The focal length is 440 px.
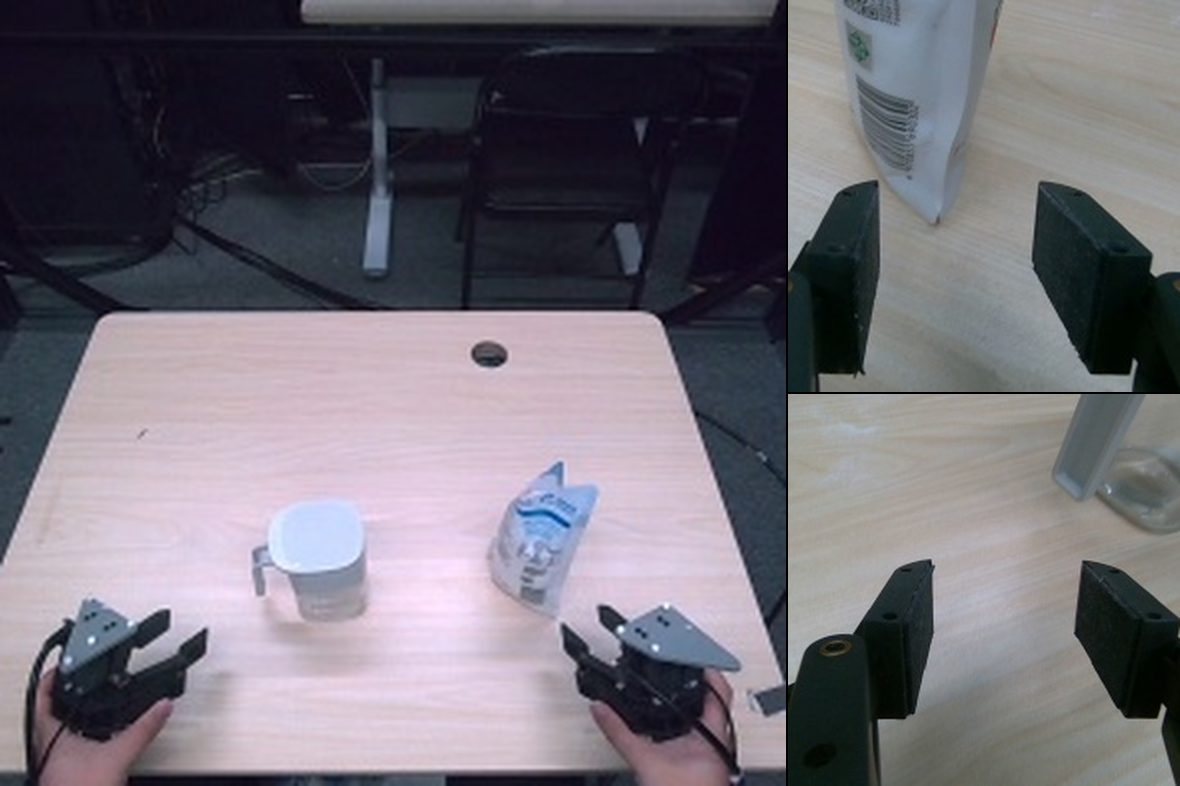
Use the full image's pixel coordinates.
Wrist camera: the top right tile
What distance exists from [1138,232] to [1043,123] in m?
0.07

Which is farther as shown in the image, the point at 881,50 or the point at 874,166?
the point at 874,166

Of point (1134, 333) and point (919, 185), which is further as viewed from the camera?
point (919, 185)

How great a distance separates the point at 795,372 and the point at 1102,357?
0.05 m

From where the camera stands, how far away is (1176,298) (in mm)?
71

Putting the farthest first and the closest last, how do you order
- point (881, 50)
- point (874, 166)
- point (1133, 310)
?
1. point (874, 166)
2. point (881, 50)
3. point (1133, 310)

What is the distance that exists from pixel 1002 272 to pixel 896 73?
0.247ft

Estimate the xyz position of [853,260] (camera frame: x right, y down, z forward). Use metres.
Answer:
(-0.021, 0.011, 0.069)

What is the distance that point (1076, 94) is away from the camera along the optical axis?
0.720ft

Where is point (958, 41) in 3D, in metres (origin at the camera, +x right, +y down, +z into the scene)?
(-0.007, -0.041, 0.115)

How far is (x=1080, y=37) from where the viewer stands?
0.25 meters

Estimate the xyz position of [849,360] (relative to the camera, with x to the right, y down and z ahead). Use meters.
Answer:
(-0.024, 0.029, 0.074)

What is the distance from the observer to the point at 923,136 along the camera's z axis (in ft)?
0.46

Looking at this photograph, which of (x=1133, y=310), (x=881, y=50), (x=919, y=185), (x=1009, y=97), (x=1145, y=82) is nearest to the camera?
(x=1133, y=310)

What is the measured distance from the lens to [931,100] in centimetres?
13.0

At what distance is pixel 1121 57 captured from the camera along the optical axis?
9.62 inches

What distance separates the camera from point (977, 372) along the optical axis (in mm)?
130

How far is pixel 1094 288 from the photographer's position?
7.7cm

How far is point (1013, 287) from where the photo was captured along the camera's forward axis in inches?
5.89

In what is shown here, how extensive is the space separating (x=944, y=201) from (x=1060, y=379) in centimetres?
6.7

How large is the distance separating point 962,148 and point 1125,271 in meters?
0.09

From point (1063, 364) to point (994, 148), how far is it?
0.09 metres

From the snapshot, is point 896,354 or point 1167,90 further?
point 1167,90
